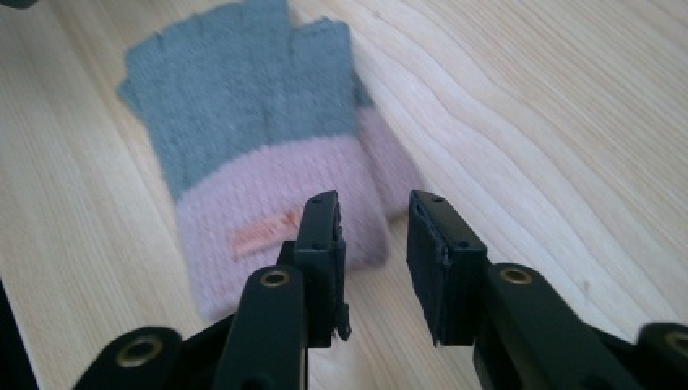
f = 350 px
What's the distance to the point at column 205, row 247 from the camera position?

15.3 cm.

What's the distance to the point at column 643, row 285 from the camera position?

14.3 cm.

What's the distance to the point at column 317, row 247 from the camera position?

7.4 cm.

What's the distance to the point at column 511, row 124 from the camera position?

16.7 cm.

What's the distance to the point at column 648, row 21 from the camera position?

17.4 cm.

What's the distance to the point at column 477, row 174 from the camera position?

16.2 cm.

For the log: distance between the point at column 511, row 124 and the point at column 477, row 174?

3.1 cm.

